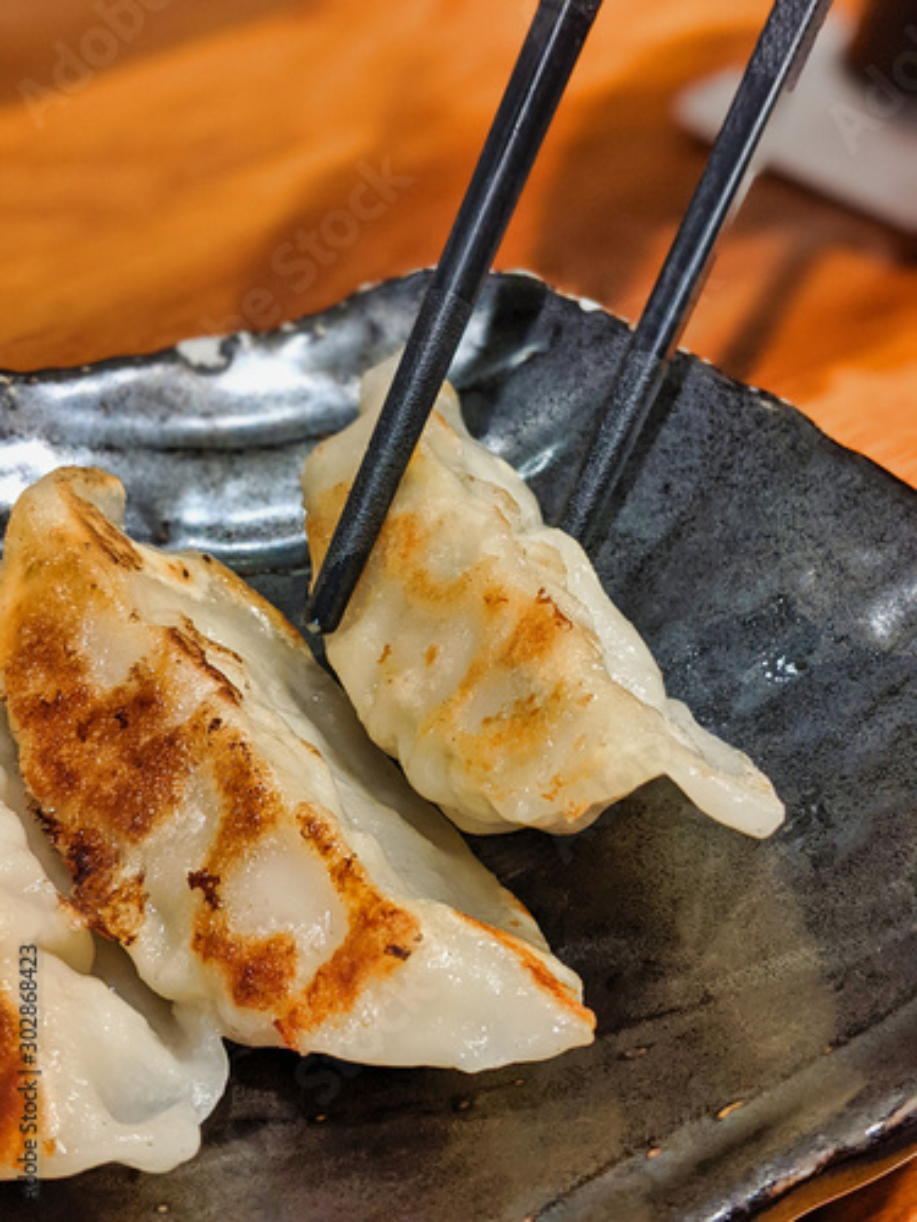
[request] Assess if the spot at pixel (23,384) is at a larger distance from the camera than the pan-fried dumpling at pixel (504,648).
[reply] Yes.
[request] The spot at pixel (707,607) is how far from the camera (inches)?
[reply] 11.5
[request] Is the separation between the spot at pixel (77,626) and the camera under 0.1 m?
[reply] No.
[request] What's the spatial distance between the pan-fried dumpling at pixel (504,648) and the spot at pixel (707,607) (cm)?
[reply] 4.6
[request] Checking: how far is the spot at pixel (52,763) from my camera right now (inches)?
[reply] 9.8
